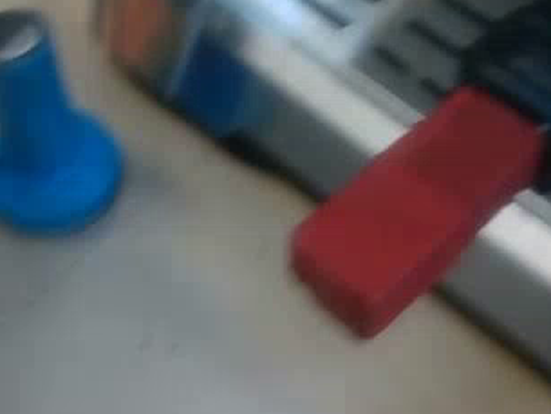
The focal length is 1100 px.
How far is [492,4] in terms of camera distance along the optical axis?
1.229 feet

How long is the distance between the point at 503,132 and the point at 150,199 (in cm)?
21.4

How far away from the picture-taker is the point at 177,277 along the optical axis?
382mm

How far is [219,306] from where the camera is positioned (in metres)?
0.374

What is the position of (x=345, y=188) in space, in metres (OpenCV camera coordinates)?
(0.013, -0.003, 0.204)

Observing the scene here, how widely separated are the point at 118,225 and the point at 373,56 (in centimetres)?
10.9

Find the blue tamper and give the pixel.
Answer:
(38, 131)

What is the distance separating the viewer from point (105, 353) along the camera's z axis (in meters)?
0.364

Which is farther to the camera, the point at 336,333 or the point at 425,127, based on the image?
the point at 336,333

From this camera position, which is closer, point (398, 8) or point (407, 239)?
point (407, 239)

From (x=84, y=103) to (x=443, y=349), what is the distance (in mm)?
175

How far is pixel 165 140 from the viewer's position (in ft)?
1.387

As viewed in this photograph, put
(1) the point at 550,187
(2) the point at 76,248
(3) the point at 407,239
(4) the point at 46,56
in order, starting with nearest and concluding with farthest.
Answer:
(3) the point at 407,239 < (1) the point at 550,187 < (4) the point at 46,56 < (2) the point at 76,248

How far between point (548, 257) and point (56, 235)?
0.175 m

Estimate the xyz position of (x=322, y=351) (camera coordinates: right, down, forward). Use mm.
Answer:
(16, 48, 361)

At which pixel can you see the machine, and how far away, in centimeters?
[248,65], 37.0 centimeters

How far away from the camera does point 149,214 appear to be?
1.313 ft

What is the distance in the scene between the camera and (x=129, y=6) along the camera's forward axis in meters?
0.401

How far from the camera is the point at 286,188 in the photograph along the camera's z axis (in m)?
0.404
